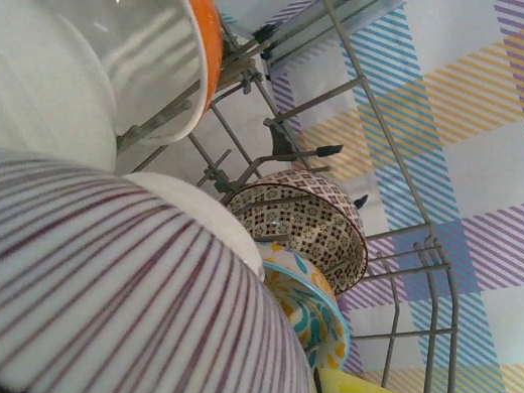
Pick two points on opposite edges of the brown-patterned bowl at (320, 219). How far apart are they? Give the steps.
True size ~ 10.1 cm
Edges: (255, 183), (366, 260)
Apparent size = sqrt((366 - 255)**2 + (260 - 183)**2) = 135 px
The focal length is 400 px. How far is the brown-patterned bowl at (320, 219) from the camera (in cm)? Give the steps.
Depth = focal length * true size / apparent size = 400 * 10.1 / 135 = 29.9 cm
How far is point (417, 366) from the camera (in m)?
0.512
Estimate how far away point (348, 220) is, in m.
0.285
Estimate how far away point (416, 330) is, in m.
0.507
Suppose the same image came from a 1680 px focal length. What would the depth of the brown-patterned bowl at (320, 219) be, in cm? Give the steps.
Depth = focal length * true size / apparent size = 1680 * 10.1 / 135 = 125.7 cm
